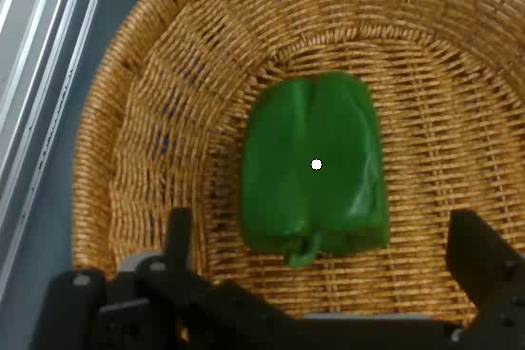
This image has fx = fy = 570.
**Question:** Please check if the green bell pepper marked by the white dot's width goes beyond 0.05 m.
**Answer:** yep

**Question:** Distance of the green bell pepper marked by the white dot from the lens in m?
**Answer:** roughly 0.246 m

